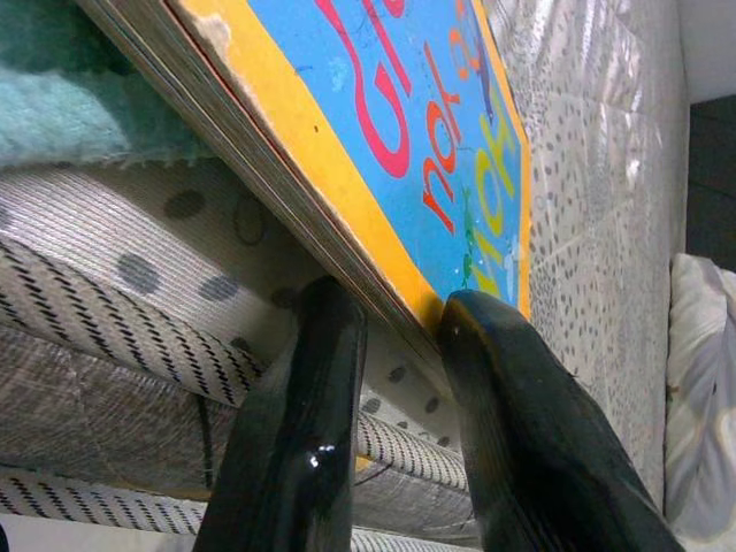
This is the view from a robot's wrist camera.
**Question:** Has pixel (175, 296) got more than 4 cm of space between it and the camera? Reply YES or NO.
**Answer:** YES.

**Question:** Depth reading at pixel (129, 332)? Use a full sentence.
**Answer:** The distance from the camera to pixel (129, 332) is 7.8 cm.

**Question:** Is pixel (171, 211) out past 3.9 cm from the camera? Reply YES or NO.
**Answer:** YES.

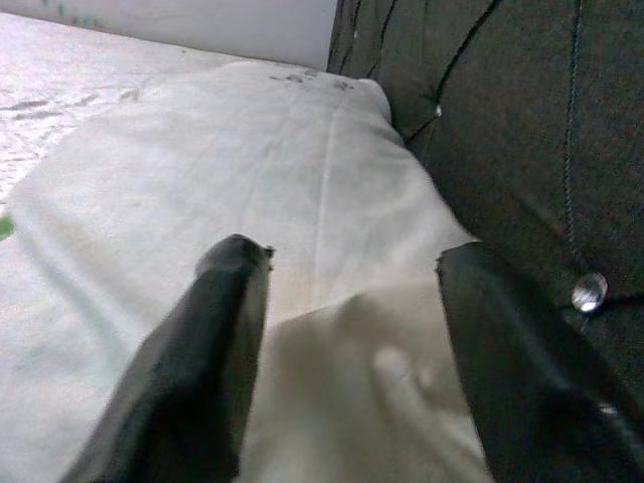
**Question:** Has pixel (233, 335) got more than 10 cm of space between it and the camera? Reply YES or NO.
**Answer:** NO.

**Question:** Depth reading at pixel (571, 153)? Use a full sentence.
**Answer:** The distance from the camera to pixel (571, 153) is 21.0 cm.

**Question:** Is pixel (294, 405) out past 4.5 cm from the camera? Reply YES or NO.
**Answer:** YES.

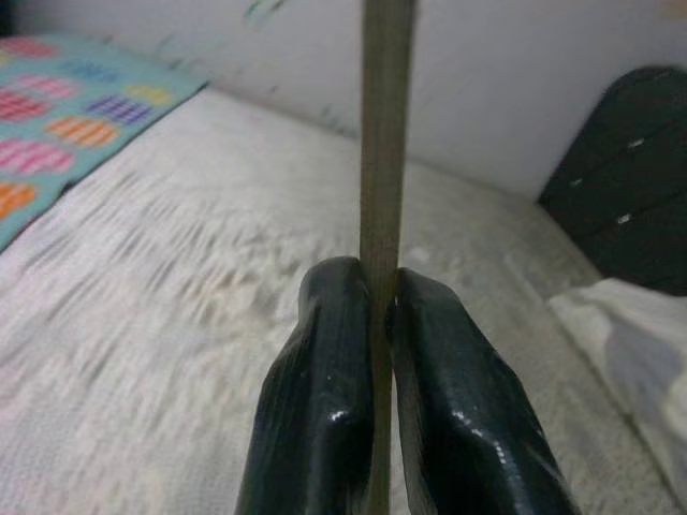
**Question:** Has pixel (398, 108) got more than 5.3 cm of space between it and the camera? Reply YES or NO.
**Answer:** YES.

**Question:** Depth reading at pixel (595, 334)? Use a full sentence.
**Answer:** The distance from the camera to pixel (595, 334) is 82.2 cm.

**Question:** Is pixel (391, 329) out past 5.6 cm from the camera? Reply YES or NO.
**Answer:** YES.

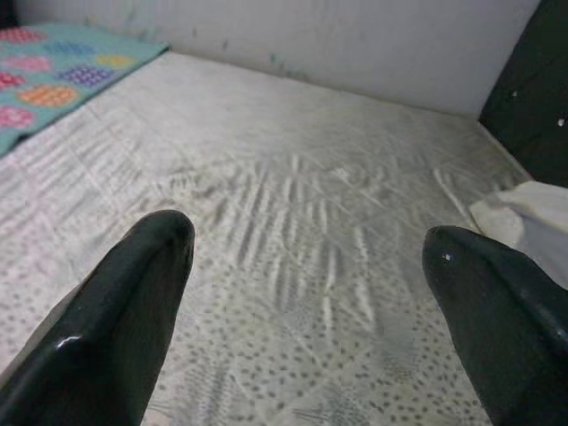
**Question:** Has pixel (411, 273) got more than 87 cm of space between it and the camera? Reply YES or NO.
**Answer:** NO.

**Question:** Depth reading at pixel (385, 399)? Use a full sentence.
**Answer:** The distance from the camera to pixel (385, 399) is 43.6 cm.

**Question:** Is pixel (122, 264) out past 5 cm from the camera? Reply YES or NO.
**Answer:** YES.

